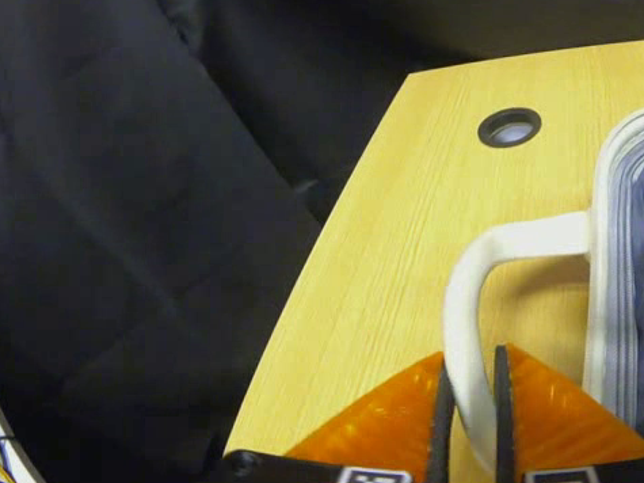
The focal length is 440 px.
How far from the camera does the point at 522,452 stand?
3.20 inches

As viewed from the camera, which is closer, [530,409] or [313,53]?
[530,409]

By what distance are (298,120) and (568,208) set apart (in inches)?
15.21

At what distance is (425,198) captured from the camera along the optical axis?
0.269m

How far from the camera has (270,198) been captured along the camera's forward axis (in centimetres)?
56.3

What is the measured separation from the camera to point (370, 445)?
0.316 ft

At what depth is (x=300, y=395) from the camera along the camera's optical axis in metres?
0.220

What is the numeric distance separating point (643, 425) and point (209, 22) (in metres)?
0.545

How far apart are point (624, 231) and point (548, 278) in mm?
47

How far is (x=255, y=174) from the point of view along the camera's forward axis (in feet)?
1.790

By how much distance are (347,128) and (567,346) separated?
0.412 m

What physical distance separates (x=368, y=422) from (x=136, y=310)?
1.666 feet

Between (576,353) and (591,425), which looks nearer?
(591,425)

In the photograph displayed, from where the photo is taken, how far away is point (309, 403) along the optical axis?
0.699 ft

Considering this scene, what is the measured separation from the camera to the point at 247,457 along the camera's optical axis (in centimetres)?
8.4

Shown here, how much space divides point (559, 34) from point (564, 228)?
0.267 m

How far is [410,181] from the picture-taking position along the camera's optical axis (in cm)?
28.9

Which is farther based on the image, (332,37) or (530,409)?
(332,37)

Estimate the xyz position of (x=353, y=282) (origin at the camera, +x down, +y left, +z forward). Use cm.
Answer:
(2.7, -1.7, 25.3)

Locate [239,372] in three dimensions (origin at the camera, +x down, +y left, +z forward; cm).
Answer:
(22.2, 13.9, 62.2)

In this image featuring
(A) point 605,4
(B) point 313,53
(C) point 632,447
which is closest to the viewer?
(C) point 632,447

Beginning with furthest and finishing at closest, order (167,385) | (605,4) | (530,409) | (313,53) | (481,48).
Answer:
(167,385)
(313,53)
(481,48)
(605,4)
(530,409)

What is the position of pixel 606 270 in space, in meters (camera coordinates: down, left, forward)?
(0.016, -0.106, 0.137)
